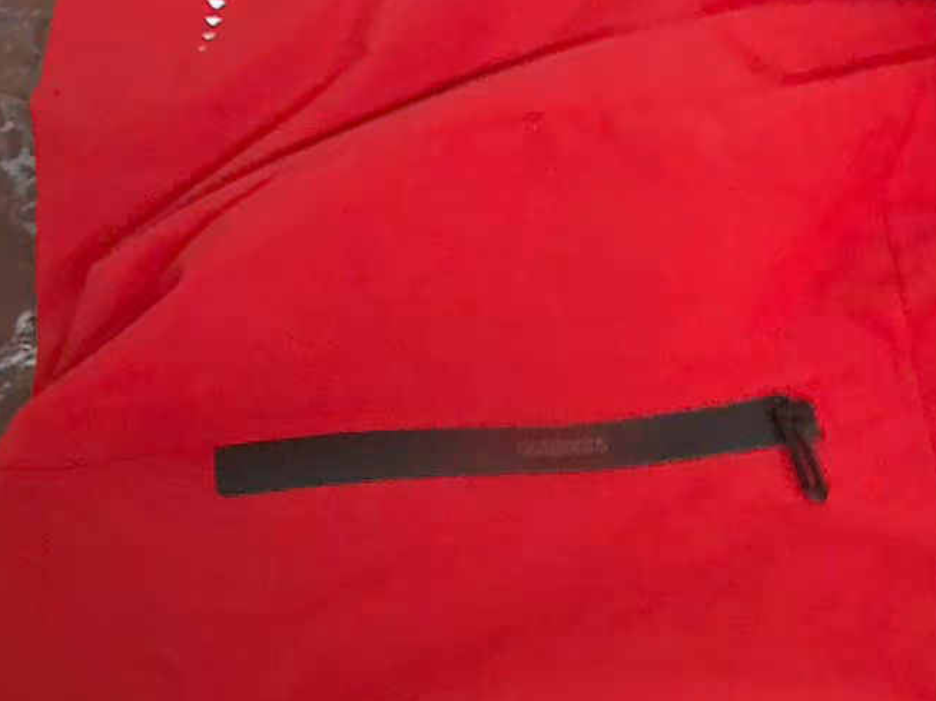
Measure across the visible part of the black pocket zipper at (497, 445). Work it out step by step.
Real size ≈ 16.3 cm
Edge pixels: (249, 442), (815, 449)
Apparent size = √((815 − 249)² + (449 − 442)²) = 566 px
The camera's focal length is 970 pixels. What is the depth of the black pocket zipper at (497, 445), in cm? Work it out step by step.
Depth = focal length × real size / apparent size = 970 × 16.3 / 566 = 27.9 cm
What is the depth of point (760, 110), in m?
0.319
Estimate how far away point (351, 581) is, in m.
0.247
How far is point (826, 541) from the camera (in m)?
0.278
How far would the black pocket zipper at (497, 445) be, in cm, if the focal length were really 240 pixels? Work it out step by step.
Depth = focal length × real size / apparent size = 240 × 16.3 / 566 = 6.9 cm
